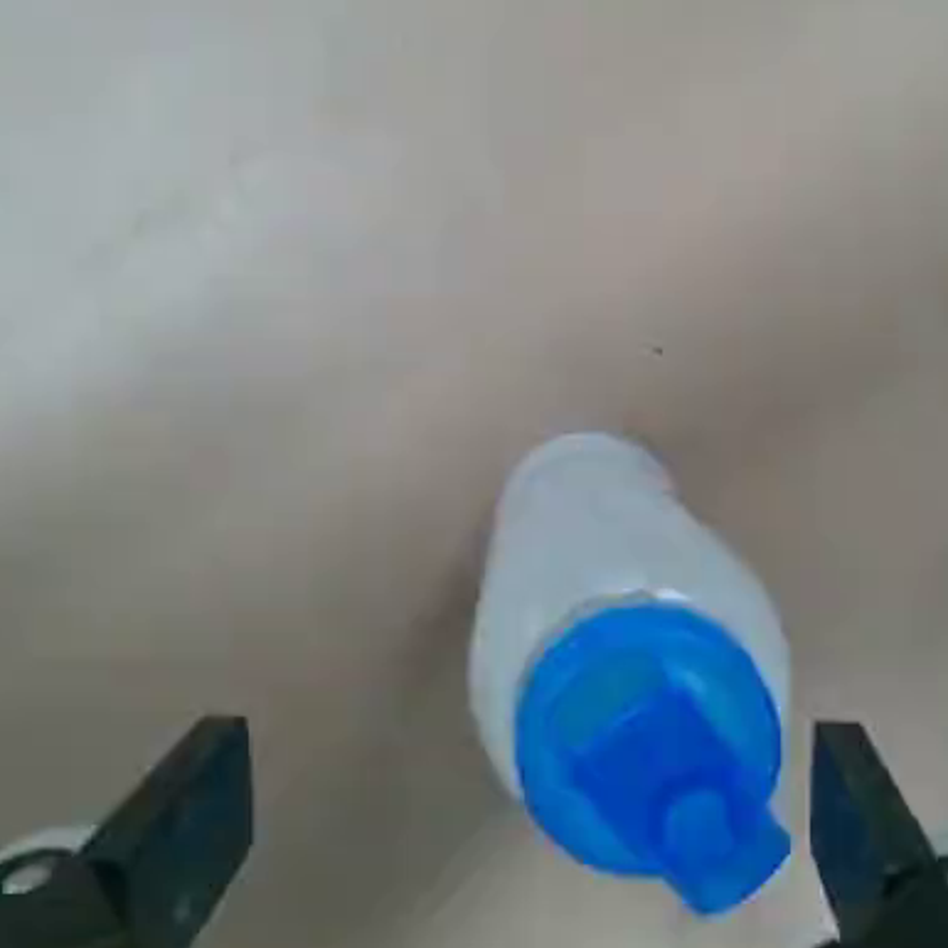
the blue cap measured width (centimeters): 6.4
